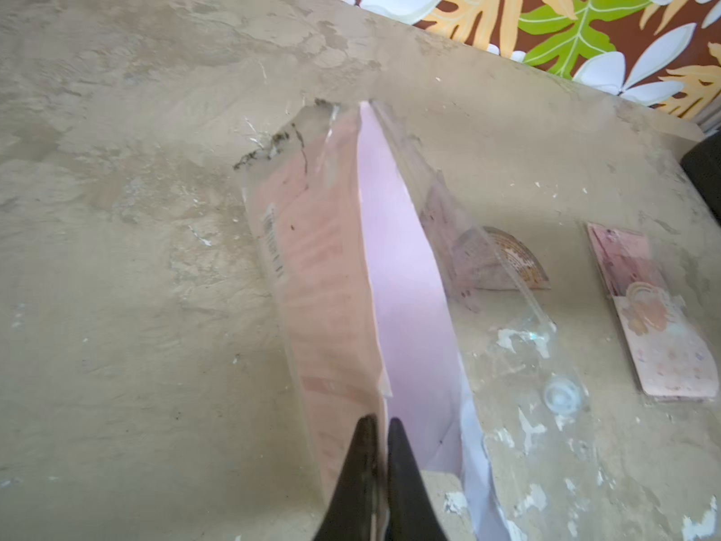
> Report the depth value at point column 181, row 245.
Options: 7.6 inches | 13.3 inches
7.6 inches
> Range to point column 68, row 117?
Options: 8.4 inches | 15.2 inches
8.4 inches
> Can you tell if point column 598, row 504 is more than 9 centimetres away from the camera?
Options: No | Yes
Yes
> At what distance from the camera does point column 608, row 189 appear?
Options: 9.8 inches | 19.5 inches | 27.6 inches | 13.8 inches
13.8 inches
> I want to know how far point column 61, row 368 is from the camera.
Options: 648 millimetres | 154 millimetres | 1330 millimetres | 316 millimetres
154 millimetres
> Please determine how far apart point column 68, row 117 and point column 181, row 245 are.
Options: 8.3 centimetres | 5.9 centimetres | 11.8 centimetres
11.8 centimetres
